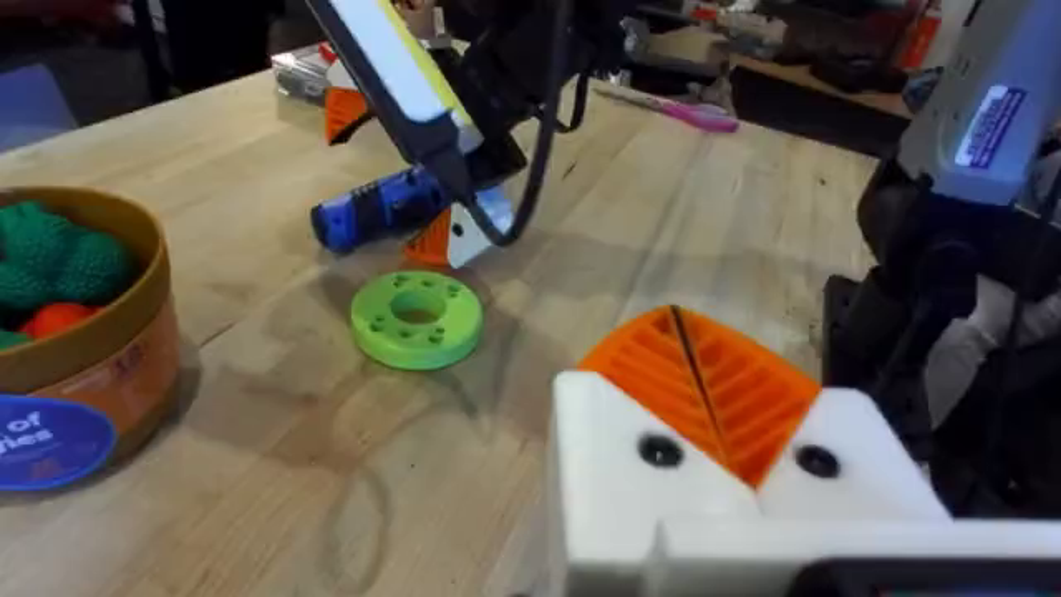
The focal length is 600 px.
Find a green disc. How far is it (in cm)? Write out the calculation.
Pixel: (415, 309)
Opposite edges: (352, 320), (481, 320)
Apparent span = 481 - 352 = 129 px
True span ≈ 8.5 cm
Distance = focal length × true span / apparent span = 600 × 8.5 / 129 = 39.5 cm
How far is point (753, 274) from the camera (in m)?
0.549
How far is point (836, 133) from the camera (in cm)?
162.4
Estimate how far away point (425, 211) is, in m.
0.520
